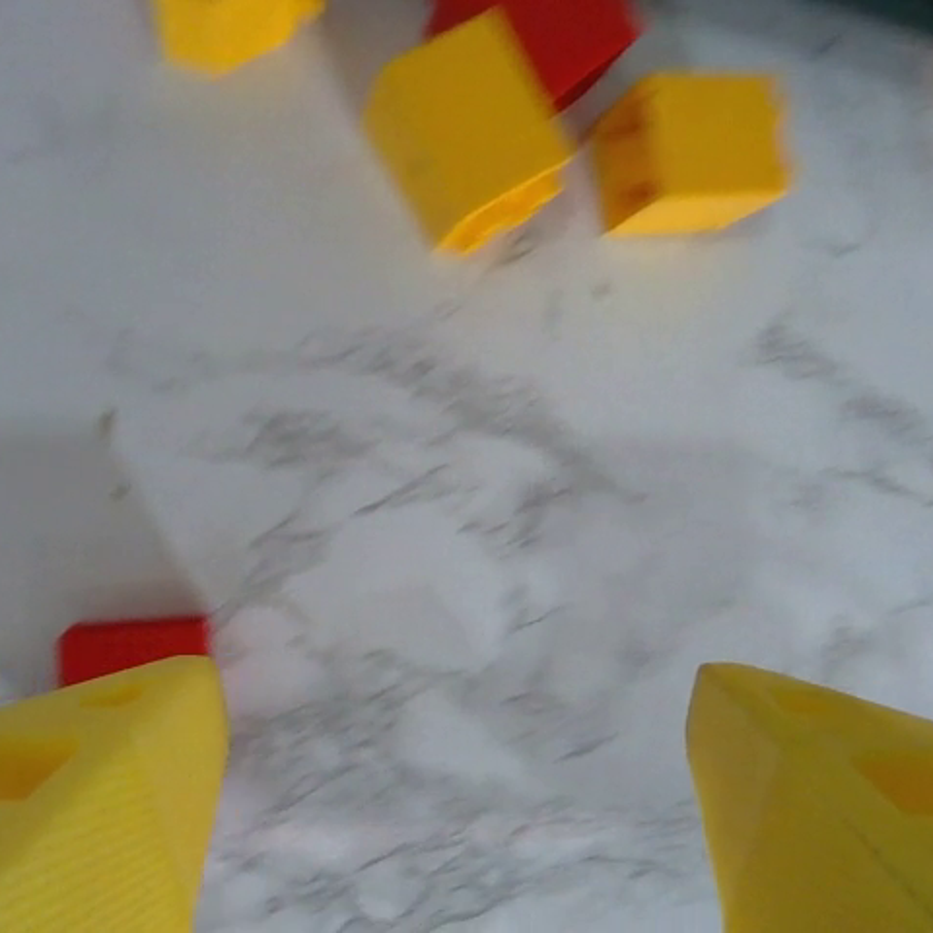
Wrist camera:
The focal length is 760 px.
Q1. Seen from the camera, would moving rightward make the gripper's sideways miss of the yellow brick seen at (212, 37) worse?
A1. yes

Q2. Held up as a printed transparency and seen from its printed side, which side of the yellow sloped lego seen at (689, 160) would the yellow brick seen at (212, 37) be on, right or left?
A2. left

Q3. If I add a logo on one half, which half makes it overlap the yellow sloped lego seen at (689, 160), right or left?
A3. right

